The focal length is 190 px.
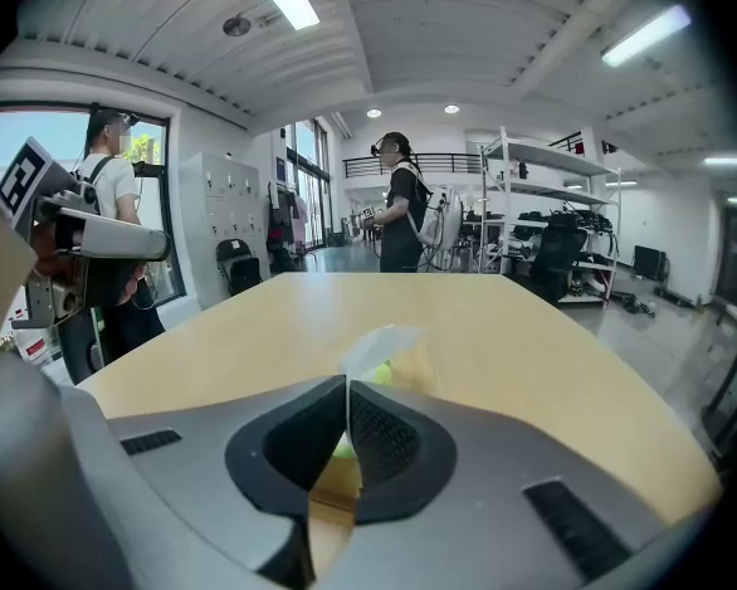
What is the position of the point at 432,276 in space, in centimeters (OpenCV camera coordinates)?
(25.0, -7.3, 73.1)

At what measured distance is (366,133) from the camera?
4.967 metres

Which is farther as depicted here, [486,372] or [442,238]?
[442,238]

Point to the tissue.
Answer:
(379,347)

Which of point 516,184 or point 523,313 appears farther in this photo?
point 516,184

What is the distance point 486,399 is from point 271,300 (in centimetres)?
58.0

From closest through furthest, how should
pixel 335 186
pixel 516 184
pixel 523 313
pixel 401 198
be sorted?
pixel 523 313
pixel 401 198
pixel 516 184
pixel 335 186

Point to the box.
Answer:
[386,372]

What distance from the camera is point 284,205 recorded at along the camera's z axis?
108.08 inches

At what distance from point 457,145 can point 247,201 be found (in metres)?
6.611

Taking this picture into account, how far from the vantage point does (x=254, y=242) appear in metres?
2.017

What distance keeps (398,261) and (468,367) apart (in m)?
0.960

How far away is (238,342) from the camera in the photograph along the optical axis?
338 millimetres

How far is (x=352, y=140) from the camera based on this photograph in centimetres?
505.8

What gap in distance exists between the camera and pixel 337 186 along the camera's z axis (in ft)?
16.398

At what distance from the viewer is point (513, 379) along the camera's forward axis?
0.789 feet

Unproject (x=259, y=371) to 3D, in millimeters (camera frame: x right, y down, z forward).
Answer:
(-175, 127, 270)

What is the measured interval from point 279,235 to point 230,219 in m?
1.142

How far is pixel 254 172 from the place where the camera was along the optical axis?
6.019ft
